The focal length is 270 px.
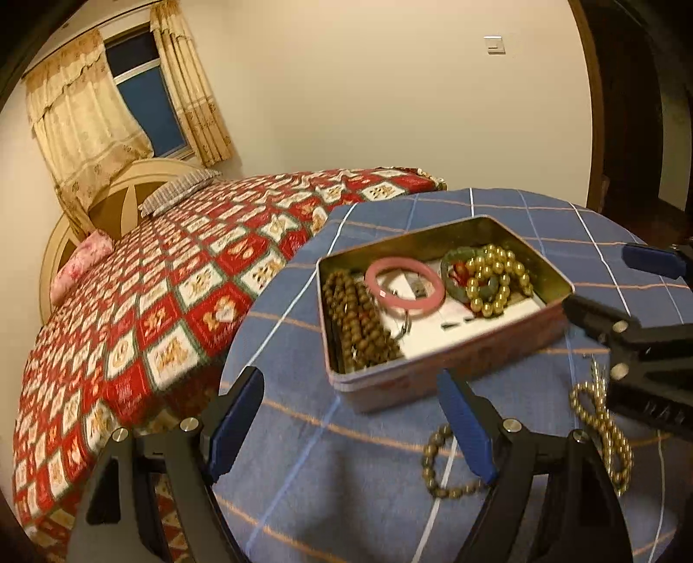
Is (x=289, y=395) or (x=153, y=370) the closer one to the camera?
(x=289, y=395)

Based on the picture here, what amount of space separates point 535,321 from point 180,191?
6.417 ft

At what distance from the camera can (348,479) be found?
5.51 inches

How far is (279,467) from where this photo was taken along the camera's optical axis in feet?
0.49

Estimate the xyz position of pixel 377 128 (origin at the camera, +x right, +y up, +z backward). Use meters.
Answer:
(0.179, 1.049, -1.400)

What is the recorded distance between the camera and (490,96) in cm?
85.0

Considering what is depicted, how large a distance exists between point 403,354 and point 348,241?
193 millimetres

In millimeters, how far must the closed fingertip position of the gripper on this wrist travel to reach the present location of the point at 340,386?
35

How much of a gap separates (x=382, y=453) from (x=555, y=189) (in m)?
1.41

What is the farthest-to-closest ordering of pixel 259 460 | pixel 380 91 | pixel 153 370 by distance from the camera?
pixel 380 91 → pixel 153 370 → pixel 259 460

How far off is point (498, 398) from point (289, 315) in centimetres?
21.1

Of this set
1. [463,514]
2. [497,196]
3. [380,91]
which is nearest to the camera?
[463,514]

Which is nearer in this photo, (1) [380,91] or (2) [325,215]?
(2) [325,215]

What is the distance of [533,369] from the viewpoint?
0.17 metres

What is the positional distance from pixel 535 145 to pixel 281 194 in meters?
1.16

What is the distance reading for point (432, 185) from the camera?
558 millimetres

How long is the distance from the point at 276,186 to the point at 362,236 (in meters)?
0.57

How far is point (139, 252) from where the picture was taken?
80.3cm

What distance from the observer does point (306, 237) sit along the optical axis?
0.42 m

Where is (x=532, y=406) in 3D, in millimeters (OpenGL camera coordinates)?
(130, -76, -145)

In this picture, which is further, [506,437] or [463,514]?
[463,514]

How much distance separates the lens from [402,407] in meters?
0.18

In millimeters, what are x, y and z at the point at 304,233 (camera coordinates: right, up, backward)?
(-73, 108, -427)

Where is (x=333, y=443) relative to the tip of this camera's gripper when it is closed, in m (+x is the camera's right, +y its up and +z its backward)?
(-0.010, -0.065, -0.033)

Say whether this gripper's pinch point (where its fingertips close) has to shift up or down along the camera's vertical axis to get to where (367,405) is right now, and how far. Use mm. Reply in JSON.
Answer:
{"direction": "down", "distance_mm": 39}

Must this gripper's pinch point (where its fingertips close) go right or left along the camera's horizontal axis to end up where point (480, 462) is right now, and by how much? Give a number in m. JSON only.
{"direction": "right", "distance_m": 0.041}

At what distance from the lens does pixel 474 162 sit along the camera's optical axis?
45.97 inches
